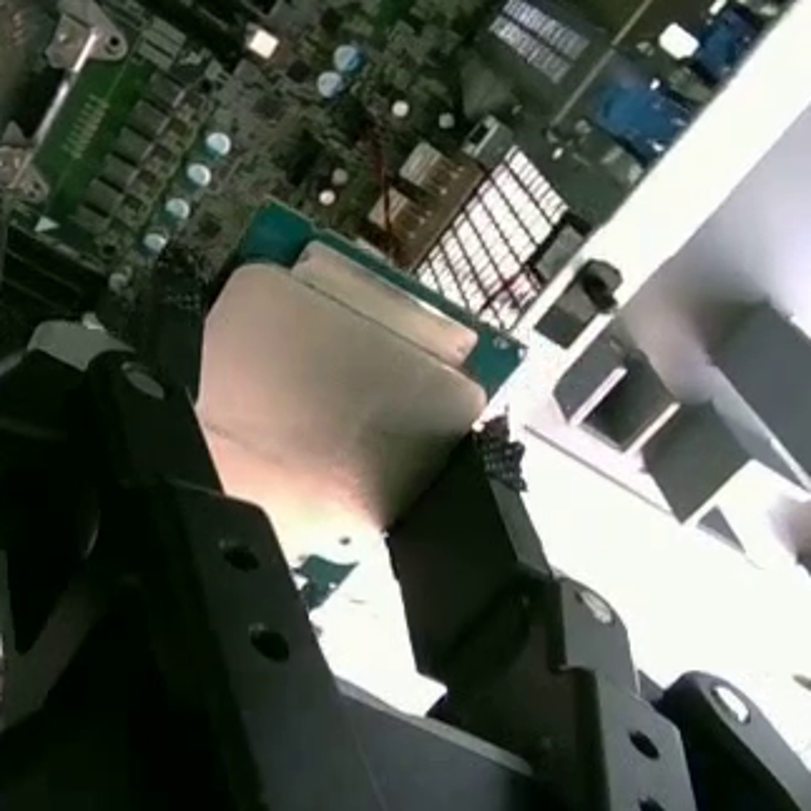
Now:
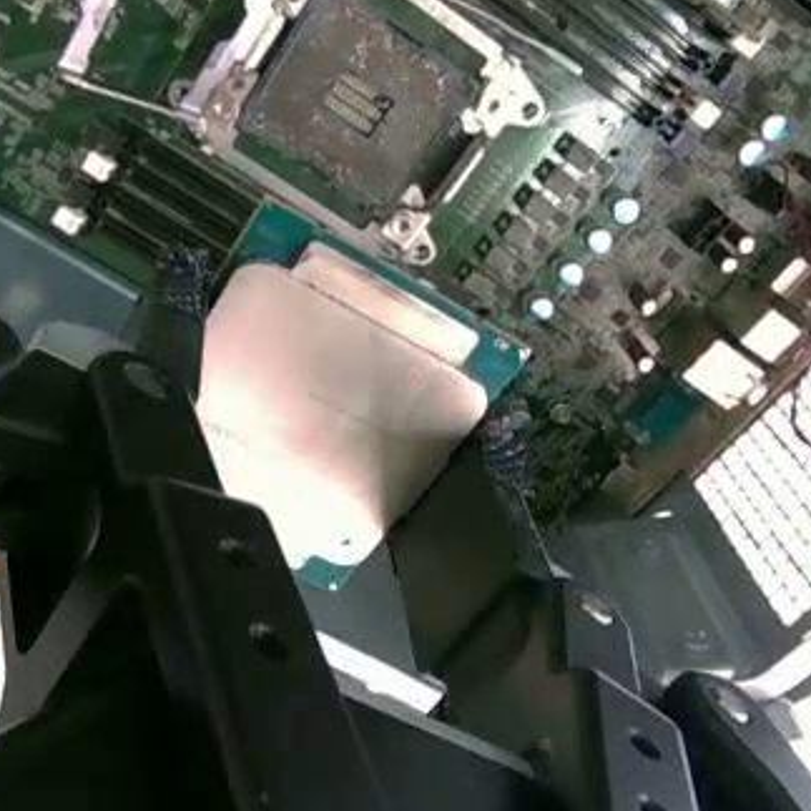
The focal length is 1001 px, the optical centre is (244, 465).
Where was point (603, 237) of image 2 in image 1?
[200, 170]
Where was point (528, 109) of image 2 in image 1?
[112, 43]
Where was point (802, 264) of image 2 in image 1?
[397, 195]
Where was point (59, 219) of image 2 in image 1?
out of view
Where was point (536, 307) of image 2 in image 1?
[147, 241]
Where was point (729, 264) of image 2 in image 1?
[327, 196]
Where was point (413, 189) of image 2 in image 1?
[12, 126]
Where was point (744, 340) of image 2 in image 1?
hidden
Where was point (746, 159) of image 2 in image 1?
[325, 90]
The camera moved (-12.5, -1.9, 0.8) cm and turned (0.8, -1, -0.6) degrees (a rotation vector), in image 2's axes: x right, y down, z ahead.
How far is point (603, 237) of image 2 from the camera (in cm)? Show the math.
Match in image 1: (200, 170)
Lens distortion: small
Corrected for the turn = (200, 170) rotated by (-0.8, 1, 0.6) degrees = (221, 185)
Shift in x = 221 - 603 = -382 px
Pixels from centre = 221 - 244 = -23 px
Depth = (focal length · move right - pixels from centre · move ahead) / shift = (1001 · (-12.5) - (-23) · 0.8) / (-382) = (-12512.5 - (-18.4)) / (-382) = -12494.1 / (-382) = 32.7 cm
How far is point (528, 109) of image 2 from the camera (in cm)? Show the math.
Match in image 1: (112, 43)
Lens distortion: small
Corrected for the turn = (112, 43) rotated by (-0.8, 1, 0.6) degrees = (135, 59)
Shift in x = 135 - 528 = -393 px
Pixels from centre = 135 - 244 = -109 px
Depth = (focal length · move right - pixels from centre · move ahead) / shift = (1001 · (-12.5) - (-109) · 0.8) / (-393) = (-12512.5 - (-87.2)) / (-393) = -12425.3 / (-393) = 31.6 cm
